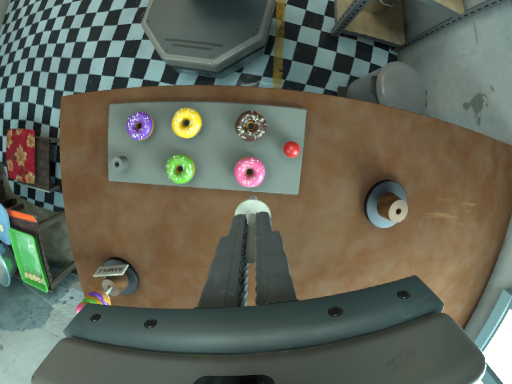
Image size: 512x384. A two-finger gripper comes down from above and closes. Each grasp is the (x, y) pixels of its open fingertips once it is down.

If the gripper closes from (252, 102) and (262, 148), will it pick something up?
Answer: Yes

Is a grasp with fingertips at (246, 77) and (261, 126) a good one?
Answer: No

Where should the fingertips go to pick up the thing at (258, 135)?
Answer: [[231, 135], [271, 117]]

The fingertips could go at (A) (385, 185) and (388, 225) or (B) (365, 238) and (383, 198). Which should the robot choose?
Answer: A

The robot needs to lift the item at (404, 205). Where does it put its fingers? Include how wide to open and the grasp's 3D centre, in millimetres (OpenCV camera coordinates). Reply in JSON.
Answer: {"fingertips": [[385, 228], [406, 189]], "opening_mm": 81, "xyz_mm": [252, 31, 388]}

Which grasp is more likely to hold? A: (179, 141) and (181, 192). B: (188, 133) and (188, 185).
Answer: A

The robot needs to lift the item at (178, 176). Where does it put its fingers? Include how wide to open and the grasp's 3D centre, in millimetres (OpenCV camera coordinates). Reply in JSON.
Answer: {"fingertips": [[173, 148], [190, 186]], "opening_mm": 67, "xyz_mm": [-119, -39, 377]}

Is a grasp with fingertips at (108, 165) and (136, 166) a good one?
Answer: Yes

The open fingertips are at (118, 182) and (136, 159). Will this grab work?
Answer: No

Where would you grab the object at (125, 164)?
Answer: [[119, 150], [124, 176]]

